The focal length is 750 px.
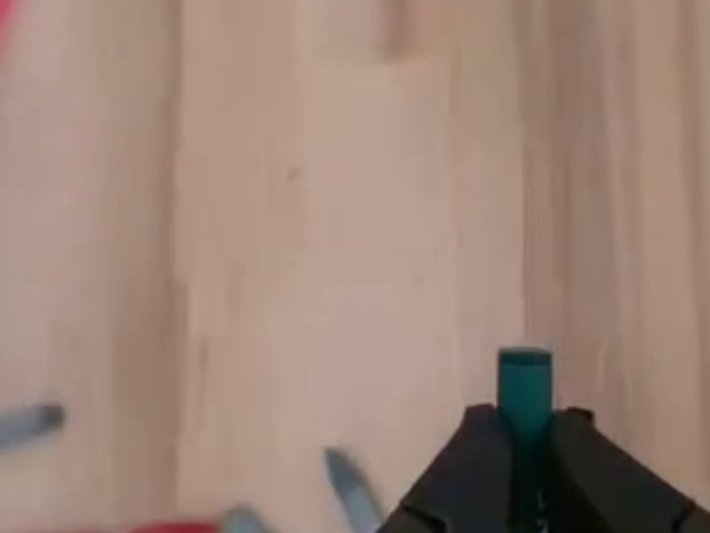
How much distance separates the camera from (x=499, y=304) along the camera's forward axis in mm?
215

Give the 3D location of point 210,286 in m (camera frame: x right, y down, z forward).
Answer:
(-0.045, 0.007, 0.245)

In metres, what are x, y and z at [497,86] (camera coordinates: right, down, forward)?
(0.044, -0.055, 0.229)

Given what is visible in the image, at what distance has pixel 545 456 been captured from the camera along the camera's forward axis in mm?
93

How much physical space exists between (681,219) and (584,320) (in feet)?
0.13

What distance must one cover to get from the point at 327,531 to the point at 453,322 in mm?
72

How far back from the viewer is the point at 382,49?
0.798 feet

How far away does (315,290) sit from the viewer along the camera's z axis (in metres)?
0.23

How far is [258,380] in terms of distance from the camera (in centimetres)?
23.4

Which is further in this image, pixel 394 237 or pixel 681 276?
pixel 394 237

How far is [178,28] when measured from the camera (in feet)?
0.88

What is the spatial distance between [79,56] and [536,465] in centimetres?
23.8

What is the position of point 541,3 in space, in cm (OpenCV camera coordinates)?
(5.8, -8.2, 23.0)

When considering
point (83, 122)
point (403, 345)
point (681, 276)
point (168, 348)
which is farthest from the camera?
point (83, 122)

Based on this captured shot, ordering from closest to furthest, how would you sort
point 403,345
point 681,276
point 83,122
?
1. point 681,276
2. point 403,345
3. point 83,122

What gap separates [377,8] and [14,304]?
15.5 centimetres

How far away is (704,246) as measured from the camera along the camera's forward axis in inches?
7.89

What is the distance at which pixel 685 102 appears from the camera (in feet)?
0.69

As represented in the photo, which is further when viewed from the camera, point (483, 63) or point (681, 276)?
point (483, 63)

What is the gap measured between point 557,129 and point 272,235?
0.09m

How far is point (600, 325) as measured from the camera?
205 millimetres

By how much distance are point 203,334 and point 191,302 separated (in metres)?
0.01

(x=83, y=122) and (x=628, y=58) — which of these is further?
(x=83, y=122)
